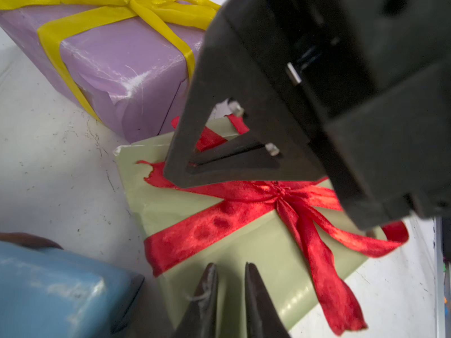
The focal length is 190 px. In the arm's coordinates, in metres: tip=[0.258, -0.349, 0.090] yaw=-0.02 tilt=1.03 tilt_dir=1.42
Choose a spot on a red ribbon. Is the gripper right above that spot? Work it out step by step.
Red ribbon: at (251, 198)
Spot straight below the gripper: (232, 274)
Gap right in the image ≈ 0.010 m
Gap up in the image ≈ 0.038 m
Image right, in the arm's axes = (cos(yaw), sin(yaw)) = (cos(-0.02), sin(-0.02)) = (1.000, -0.020)
Image up, in the arm's axes = (-sin(yaw), cos(yaw)) = (0.020, 1.000)
Move = gap right · image right + gap up · image up = 0.010 · (1.000, -0.020) + 0.038 · (0.020, 1.000) = (0.011, 0.038) m
Goal = tip + move = (0.258, -0.349) + (0.011, 0.038) = (0.269, -0.311) m
Distance to move = √(0.011² + 0.038²) = 0.040 m
Lined up (within 0.02 m)? 0.040 ≥ 0.02, so no
